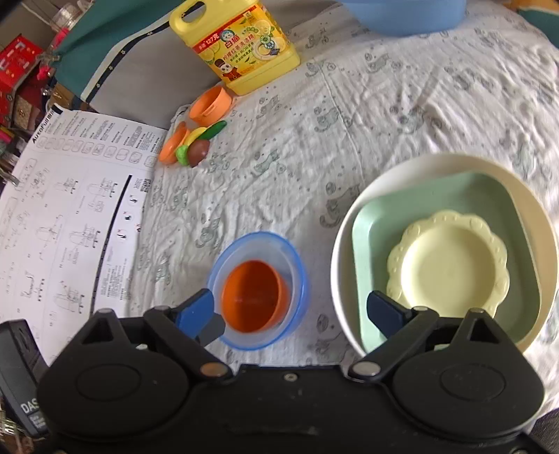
larger camera distance point x=378, y=225 or point x=312, y=40 = Point x=312, y=40
point x=469, y=181 distance to camera = 17 centimeters
point x=396, y=29 depth (from camera) = 28 centimeters
Euclidean distance point x=378, y=225 to point x=118, y=303 = 51 centimeters
point x=177, y=79 distance from lens = 55 centimeters
Euclidean point x=469, y=181–point x=177, y=79 = 68 centimeters
